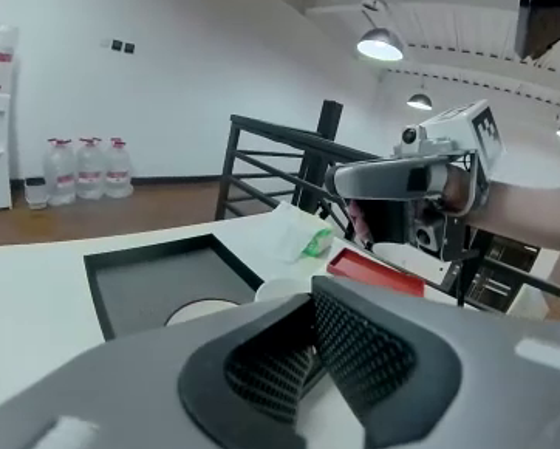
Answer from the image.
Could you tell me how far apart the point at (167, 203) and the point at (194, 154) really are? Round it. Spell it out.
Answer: seventy-seven centimetres
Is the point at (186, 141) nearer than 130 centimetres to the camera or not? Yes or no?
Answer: no
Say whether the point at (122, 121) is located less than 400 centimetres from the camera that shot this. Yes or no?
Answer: yes
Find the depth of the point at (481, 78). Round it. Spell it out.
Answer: two hundred ninety-one centimetres
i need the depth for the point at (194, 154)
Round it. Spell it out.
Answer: two hundred seventy-six centimetres
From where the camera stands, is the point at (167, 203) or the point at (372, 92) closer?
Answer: the point at (167, 203)
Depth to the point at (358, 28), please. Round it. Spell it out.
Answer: two hundred ninety-six centimetres
